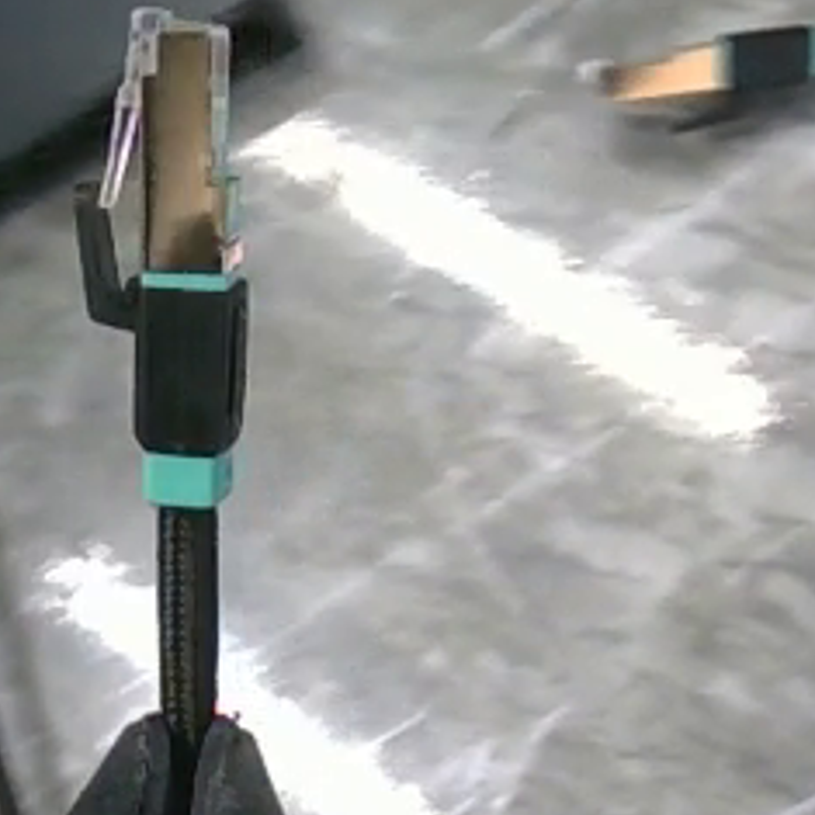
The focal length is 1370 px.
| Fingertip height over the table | 0.130 metres. |
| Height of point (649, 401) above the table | 0.000 metres. |
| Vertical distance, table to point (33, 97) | 0.024 metres. |
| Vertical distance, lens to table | 0.267 metres. |
